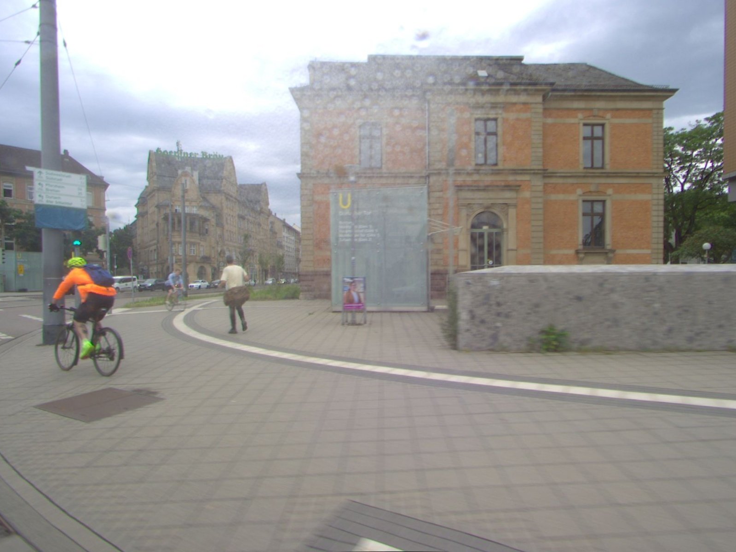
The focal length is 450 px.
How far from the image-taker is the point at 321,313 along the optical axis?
15.7 m

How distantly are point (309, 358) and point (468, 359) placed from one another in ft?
8.69

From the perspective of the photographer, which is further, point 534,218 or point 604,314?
point 534,218

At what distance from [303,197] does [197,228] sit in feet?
204

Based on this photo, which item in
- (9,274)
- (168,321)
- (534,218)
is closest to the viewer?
(168,321)

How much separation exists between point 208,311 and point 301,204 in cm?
909

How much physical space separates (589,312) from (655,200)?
69.4ft

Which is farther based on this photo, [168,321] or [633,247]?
[633,247]

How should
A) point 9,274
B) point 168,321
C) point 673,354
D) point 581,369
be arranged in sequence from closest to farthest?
point 581,369 < point 673,354 < point 168,321 < point 9,274

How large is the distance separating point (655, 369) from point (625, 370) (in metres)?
0.42

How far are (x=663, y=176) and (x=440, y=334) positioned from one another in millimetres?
21237

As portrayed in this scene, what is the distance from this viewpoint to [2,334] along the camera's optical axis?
12.4m

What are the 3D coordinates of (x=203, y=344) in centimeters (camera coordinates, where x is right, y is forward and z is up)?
(-338, 945, -136)

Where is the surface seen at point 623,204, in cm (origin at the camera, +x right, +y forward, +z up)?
(1405, 2427, 380)

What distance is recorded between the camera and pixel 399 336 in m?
9.85

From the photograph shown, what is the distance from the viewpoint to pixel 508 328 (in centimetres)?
768

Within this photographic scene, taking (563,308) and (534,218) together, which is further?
(534,218)

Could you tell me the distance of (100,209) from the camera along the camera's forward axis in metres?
72.5

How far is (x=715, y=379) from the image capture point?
5419mm

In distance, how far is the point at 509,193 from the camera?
931 inches

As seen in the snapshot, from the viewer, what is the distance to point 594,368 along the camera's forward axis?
620 cm

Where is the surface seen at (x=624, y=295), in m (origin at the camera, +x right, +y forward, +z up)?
(4.29, 7.34, -0.32)

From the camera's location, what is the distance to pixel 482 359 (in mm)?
7058
